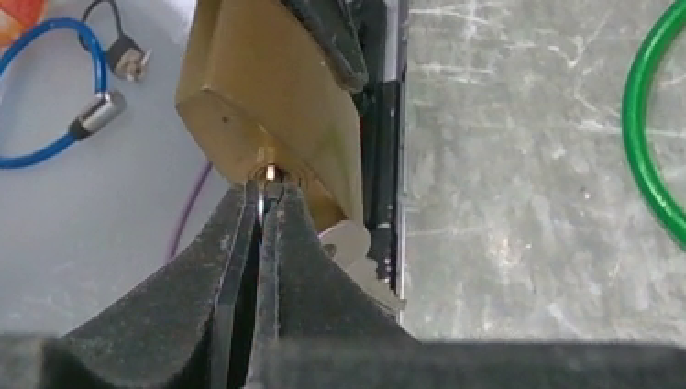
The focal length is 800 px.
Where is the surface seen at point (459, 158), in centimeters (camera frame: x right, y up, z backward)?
(7.6, 2.5, -53.1)

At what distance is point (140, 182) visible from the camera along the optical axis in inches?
26.81

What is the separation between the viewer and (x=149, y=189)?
672 millimetres

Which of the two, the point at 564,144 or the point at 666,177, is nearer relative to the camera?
the point at 666,177

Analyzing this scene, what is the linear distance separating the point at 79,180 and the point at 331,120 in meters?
0.602

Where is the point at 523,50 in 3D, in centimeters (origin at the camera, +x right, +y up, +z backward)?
(12.2, 9.8, -54.0)

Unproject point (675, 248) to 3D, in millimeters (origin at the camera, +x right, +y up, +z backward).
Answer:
(175, -27, -437)

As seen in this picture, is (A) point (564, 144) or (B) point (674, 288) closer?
(B) point (674, 288)

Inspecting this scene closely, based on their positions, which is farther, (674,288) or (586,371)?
(674,288)

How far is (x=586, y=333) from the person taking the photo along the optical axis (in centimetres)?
44.3

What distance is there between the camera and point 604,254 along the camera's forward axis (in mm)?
455

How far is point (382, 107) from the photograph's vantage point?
0.576 metres

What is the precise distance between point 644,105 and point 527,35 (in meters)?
0.101

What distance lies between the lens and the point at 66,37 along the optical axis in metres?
0.853

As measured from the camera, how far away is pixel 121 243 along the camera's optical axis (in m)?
0.662

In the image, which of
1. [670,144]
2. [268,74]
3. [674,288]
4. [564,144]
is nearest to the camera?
[268,74]

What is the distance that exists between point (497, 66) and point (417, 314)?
17.7 centimetres

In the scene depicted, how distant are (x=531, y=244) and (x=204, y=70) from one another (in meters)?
0.359

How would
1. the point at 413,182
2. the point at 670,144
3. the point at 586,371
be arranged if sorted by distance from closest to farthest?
the point at 586,371 → the point at 670,144 → the point at 413,182

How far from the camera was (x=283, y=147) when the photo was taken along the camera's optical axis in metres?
0.159

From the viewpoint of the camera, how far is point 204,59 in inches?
6.02

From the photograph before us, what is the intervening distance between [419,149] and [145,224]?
0.245 meters

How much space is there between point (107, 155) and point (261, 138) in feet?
1.979
